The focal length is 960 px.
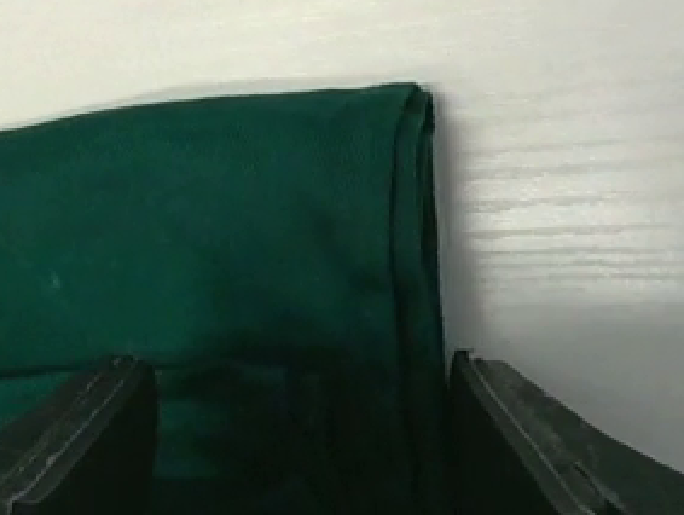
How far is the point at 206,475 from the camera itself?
0.159m

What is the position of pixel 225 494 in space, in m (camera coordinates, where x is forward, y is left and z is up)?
(0.157, 0.019, -0.039)

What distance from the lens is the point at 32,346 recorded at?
0.172m

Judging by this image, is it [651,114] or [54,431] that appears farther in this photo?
[651,114]

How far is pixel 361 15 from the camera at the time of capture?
0.156 m

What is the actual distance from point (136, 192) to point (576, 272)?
0.243 ft

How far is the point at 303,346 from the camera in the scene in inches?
6.01

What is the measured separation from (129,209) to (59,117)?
29 millimetres

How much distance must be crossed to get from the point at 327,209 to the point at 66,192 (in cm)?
5.1

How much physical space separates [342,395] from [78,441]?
5.5cm

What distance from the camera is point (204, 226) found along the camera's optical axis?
0.158 m

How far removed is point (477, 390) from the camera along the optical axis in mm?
127

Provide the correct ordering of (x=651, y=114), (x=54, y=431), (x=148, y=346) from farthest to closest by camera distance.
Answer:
(x=148, y=346)
(x=651, y=114)
(x=54, y=431)

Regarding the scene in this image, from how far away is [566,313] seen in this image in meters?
0.145

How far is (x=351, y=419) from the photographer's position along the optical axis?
150 mm

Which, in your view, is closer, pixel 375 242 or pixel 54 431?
pixel 54 431

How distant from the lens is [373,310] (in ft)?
0.481

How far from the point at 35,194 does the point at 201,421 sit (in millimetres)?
52

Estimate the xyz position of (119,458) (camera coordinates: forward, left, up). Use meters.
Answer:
(0.124, 0.029, -0.026)

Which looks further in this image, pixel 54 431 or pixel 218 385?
pixel 218 385

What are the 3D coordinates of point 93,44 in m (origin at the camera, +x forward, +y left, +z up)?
(0.175, 0.047, 0.040)

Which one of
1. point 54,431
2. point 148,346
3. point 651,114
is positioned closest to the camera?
point 54,431
